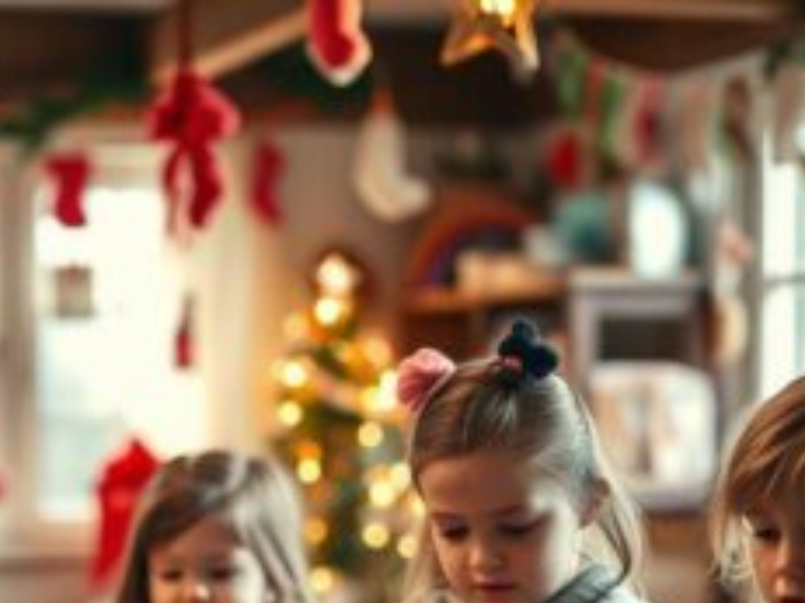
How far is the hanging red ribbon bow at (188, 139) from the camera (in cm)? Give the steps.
Edge pixels: (176, 70), (208, 221)
Real size ≈ 33.7 cm
Size in the image = √((208 - 176)² + (221 - 70)²) = 154 px
Focal length ≈ 2450 px
Distance from the camera = focal length · real size / size in the image = 2450 · 33.7 / 154 = 536.1 cm
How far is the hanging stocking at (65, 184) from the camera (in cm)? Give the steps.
Edge pixels: (69, 150), (69, 227)
Real size ≈ 20.0 cm
Size in the image = 227 - 150 = 77 px
Distance from the camera = focal length · real size / size in the image = 2450 · 20.0 / 77 = 636.4 cm
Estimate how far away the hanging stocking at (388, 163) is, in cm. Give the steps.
Edge pixels: (375, 90), (427, 209)
Real size ≈ 35.7 cm
Size in the image = √((427 - 375)² + (209 - 90)²) = 130 px
Distance from the camera = focal length · real size / size in the image = 2450 · 35.7 / 130 = 672.8 cm
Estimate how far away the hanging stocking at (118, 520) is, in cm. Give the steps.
Edge pixels: (145, 441), (89, 583)
Real size ≈ 39.5 cm
Size in the image = √((145 - 89)² + (583 - 441)²) = 153 px
Distance from the camera = focal length · real size / size in the image = 2450 · 39.5 / 153 = 632.5 cm
